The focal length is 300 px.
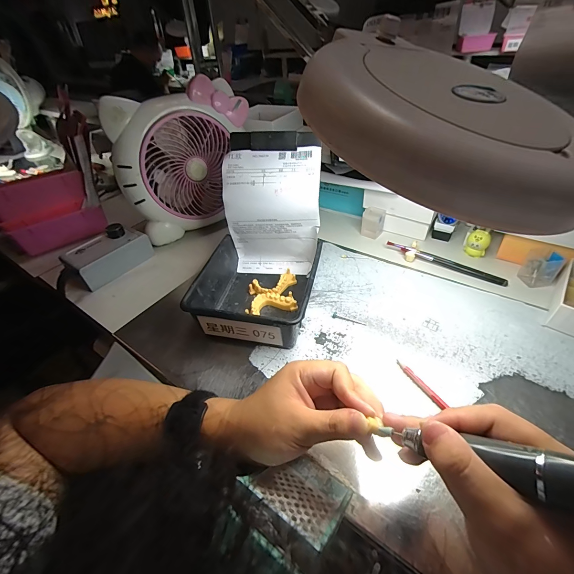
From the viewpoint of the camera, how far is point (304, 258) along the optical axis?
0.507 m

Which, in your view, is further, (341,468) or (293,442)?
(341,468)

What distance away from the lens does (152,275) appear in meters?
0.589

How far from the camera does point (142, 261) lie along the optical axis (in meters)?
0.578

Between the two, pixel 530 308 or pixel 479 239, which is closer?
pixel 530 308

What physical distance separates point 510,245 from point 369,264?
0.745 feet

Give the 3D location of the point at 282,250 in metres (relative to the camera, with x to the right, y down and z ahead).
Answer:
(-0.008, -0.061, 0.503)

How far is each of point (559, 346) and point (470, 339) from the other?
0.332ft

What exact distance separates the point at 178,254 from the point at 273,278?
0.764 ft

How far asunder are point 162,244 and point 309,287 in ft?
1.169

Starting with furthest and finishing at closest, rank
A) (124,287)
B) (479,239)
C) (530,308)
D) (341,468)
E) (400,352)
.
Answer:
(124,287)
(479,239)
(530,308)
(400,352)
(341,468)

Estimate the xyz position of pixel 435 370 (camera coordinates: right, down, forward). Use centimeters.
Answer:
(17.9, 10.0, 36.2)

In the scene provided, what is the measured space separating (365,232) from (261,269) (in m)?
0.222

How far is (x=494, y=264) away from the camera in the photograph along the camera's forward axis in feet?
1.649

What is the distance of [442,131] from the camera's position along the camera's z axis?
16.5cm

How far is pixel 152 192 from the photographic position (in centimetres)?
55.4

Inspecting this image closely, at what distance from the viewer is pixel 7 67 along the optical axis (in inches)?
42.84

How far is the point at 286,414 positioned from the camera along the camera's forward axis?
0.785 feet

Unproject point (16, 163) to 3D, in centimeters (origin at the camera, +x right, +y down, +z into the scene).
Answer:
(-91.0, -41.8, 101.3)

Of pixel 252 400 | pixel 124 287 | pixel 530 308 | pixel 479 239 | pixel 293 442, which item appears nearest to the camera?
pixel 293 442

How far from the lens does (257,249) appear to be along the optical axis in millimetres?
518

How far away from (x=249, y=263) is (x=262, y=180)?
0.149 m

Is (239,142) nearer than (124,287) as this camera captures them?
Yes
